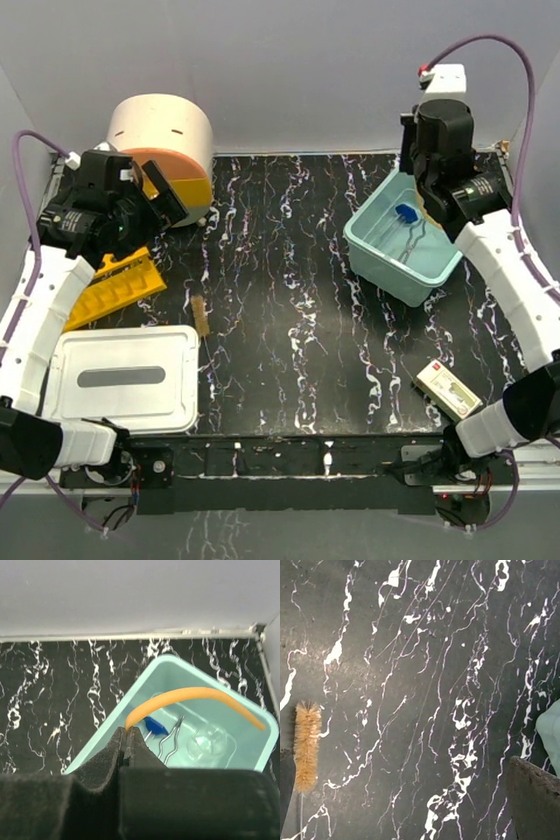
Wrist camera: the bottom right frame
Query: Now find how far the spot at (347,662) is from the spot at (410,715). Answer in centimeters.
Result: Around 10.2 cm, point to point.
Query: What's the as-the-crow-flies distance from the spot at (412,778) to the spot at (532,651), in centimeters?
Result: 25.3 cm
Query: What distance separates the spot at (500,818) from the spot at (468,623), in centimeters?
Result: It's about 28.9 cm.
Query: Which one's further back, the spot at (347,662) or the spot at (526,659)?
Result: The more distant is the spot at (526,659).
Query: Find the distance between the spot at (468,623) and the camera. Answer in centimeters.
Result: About 46.6 cm from the camera.
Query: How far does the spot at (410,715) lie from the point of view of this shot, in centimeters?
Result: Approximately 43.8 cm.
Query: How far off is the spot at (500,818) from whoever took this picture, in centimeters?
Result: Around 53.3 cm.
